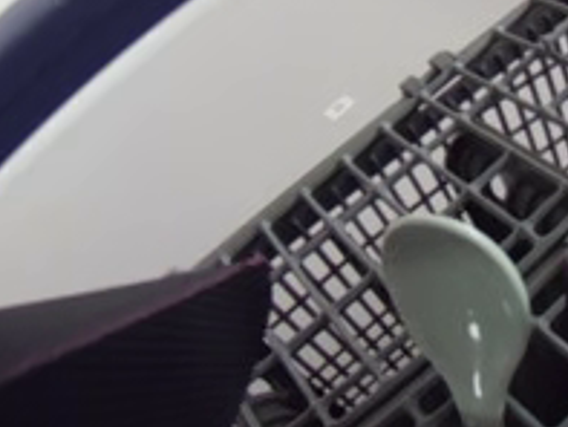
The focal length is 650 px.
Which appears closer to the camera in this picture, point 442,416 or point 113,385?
point 113,385

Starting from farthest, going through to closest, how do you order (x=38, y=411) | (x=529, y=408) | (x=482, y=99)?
(x=482, y=99) → (x=529, y=408) → (x=38, y=411)

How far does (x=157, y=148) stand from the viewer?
49.0 cm

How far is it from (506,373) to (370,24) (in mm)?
383

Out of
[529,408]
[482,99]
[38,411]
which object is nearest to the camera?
[38,411]

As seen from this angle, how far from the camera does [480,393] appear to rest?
104 mm

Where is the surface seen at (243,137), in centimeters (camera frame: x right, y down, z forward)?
(-2.8, -5.1, 44.0)

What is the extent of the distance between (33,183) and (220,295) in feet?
1.733

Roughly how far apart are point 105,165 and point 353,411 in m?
0.429

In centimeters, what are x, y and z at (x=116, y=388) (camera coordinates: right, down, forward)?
(-1.8, 1.8, 6.5)

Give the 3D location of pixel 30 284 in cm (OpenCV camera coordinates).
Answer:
(-19.1, 5.7, 46.4)

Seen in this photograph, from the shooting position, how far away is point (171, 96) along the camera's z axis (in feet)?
1.757

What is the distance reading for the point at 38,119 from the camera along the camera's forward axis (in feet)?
0.204

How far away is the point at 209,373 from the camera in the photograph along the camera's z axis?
8.7cm

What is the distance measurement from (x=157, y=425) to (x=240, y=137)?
14.81 inches

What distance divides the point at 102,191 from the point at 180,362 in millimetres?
432

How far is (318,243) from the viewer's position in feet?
0.536

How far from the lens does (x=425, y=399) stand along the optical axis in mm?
121

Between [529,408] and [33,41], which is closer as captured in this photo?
[33,41]

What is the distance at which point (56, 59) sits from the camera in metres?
0.059

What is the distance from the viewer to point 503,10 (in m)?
0.383

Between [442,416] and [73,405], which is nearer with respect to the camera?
[73,405]

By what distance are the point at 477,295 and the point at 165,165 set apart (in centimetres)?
38.8
